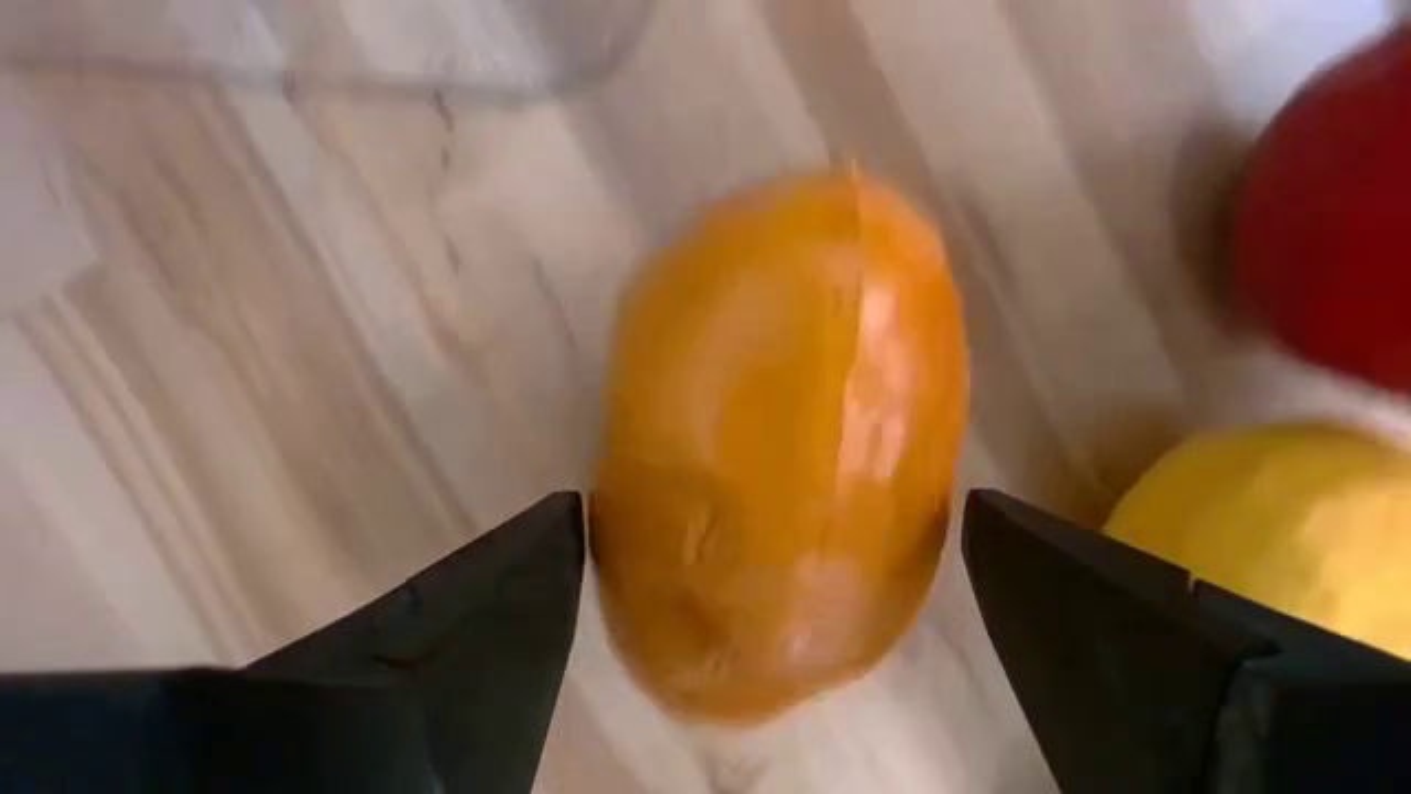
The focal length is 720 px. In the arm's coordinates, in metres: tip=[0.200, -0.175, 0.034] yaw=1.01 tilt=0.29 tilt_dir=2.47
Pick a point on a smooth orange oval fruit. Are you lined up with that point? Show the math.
Smooth orange oval fruit: at (777, 442)
Where the gripper would land: (786, 523)
Offset right in the image ≈ -0.004 m
Offset up in the image ≈ 0.014 m
Image right, in the arm's axes = (cos(yaw), sin(yaw)) = (cos(1.01), sin(1.01)) = (0.532, 0.847)
Image up, in the arm's axes = (-sin(yaw), cos(yaw)) = (-0.847, 0.532)
Move = offset right · image right + offset up · image up = -0.004 · (0.532, 0.847) + 0.014 · (-0.847, 0.532) = (-0.014, 0.004) m
New position = tip + move = (0.200, -0.175) + (-0.014, 0.004) = (0.186, -0.171) m
Length of the move = √((-0.014)² + 0.004²) = 0.015 m
Lined up (within 0.02 m)? 0.015 < 0.02, so yes
